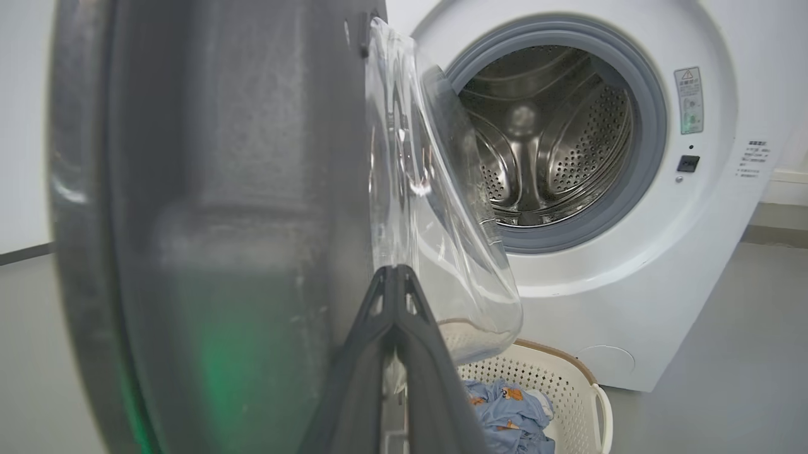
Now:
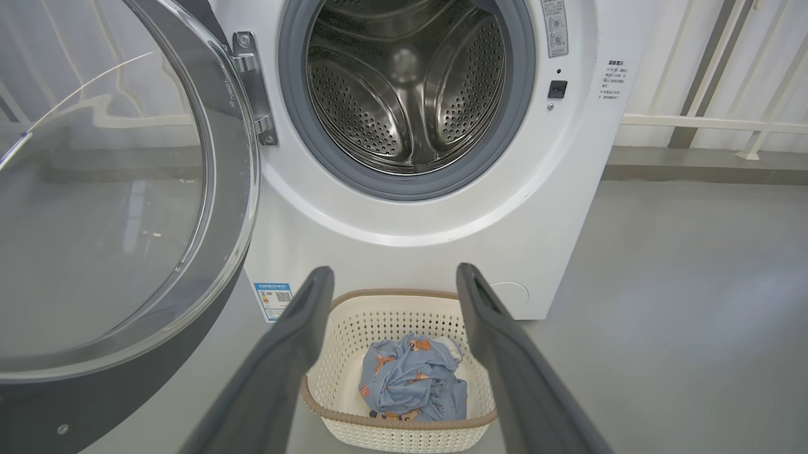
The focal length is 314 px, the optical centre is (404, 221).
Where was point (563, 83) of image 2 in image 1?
[695, 158]
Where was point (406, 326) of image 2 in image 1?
[497, 371]
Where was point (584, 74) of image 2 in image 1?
[719, 152]
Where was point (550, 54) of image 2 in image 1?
[683, 131]
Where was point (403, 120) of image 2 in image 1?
[513, 169]
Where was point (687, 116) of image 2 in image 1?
out of view
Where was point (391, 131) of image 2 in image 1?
[500, 178]
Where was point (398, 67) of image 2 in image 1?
[515, 122]
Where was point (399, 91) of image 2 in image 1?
[513, 143]
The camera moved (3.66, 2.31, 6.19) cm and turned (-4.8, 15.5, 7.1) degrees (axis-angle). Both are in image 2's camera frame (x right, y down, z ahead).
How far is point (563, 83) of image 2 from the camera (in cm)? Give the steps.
Match in image 1: (695, 158)
Lens distortion: too large to triangulate
Estimated depth ≈ 40.0 cm
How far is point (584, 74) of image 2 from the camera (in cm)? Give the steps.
Match in image 1: (719, 152)
Lens distortion: too large to triangulate
Estimated depth ≈ 39.0 cm
